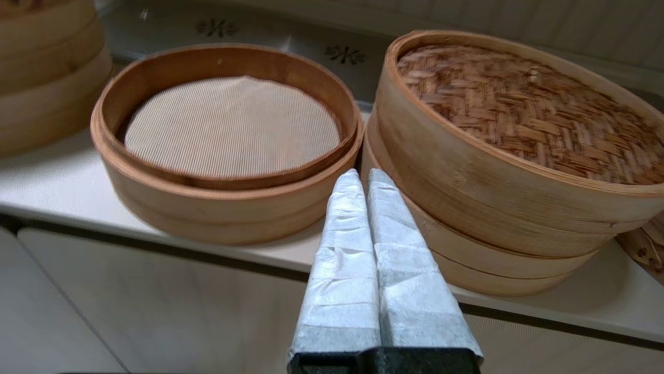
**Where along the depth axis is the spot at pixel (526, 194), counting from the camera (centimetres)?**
~22.8 centimetres.

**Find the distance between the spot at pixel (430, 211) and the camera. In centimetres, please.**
~28.0 centimetres.

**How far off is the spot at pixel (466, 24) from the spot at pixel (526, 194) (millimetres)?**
~651 millimetres.

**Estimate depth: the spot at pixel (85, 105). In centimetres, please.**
~38.3 centimetres.

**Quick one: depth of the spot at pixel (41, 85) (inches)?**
~13.1 inches.

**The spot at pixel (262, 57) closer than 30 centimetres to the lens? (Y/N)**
N.

